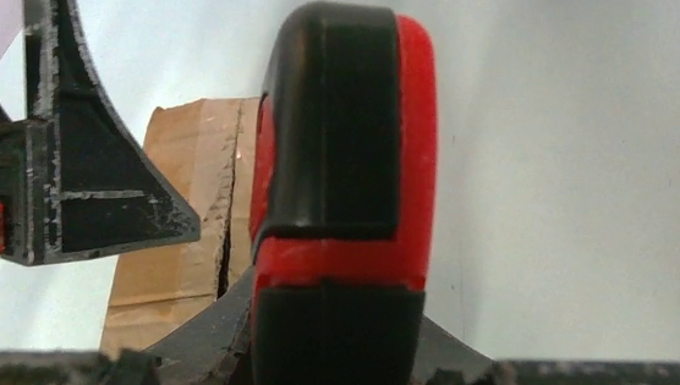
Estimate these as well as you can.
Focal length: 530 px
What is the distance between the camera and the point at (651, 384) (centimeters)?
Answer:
3.4 cm from the camera.
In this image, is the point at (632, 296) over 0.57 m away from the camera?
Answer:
No
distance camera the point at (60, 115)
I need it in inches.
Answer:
Approximately 7.4 in.
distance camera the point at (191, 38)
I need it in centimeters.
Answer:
Roughly 67.1 cm from the viewpoint.
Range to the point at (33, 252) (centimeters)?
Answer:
Around 17.6 cm.
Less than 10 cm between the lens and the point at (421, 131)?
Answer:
Yes
